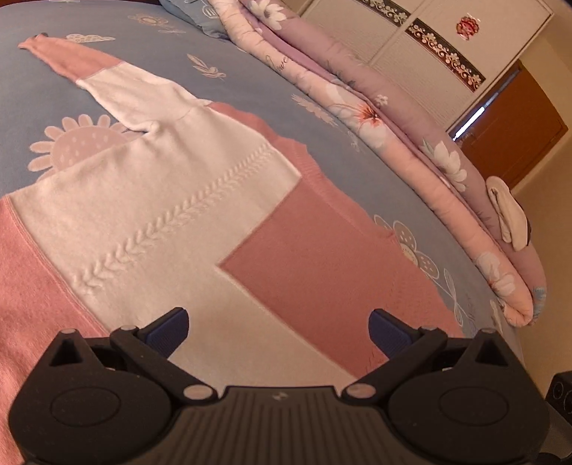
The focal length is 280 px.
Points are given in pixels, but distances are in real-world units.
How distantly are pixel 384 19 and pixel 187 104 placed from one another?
228.1 cm

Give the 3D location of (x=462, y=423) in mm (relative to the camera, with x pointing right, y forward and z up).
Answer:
(38, 40, -40)

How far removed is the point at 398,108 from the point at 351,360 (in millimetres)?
711

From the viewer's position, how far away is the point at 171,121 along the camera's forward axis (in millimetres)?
292

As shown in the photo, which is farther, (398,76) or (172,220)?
(398,76)

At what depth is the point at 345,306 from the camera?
10.27 inches

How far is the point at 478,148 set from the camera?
2.15 metres

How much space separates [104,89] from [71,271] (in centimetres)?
26.3

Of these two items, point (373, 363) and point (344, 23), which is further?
point (344, 23)

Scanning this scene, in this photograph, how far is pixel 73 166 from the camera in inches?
7.06

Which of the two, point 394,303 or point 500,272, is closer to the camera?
point 394,303

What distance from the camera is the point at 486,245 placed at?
0.70m

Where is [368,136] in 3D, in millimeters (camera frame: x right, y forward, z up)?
(240, 747, 280)

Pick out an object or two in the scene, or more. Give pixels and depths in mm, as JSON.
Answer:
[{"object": "rolled floral quilt", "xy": [387, 117], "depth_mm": 723}, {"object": "white wardrobe", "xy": [438, 34], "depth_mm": 1543}]

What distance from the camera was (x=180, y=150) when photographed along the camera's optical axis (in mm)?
267

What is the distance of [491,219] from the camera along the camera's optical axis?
678 millimetres

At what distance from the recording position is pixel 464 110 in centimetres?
175.3

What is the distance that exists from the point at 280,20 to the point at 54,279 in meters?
0.92
